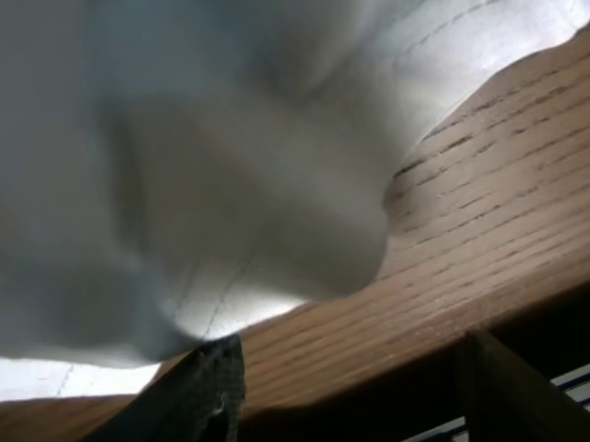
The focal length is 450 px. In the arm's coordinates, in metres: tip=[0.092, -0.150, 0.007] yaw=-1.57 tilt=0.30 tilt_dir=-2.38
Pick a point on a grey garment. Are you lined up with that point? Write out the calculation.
Grey garment: pixel (177, 97)
Spot straight below the gripper: (331, 279)
Gap right in the picture ≈ -0.024 m
Gap up in the picture ≈ 0.053 m
Picture right, in the arm's axes = (cos(yaw), sin(yaw)) = (cos(-1.57), sin(-1.57)) = (0.001, -1.000)
Picture up, in the arm's axes = (-sin(yaw), cos(yaw)) = (1.000, 0.001)
Move = gap right × picture right + gap up × picture up = -0.024 × (0.001, -1.000) + 0.053 × (1.000, 0.001) = (0.053, 0.024) m
Target = tip + move = (0.092, -0.150) + (0.053, 0.024) = (0.145, -0.126) m
Distance to move = √(0.053² + 0.024²) = 0.058 m
Lined up (within 0.02 m)? 0.058 ≥ 0.02, so no
